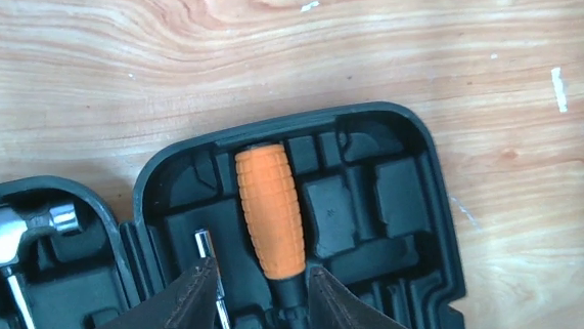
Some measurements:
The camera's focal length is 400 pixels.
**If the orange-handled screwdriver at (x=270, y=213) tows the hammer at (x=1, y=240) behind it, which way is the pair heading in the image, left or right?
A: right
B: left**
A

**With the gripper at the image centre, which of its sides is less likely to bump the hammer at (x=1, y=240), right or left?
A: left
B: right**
B

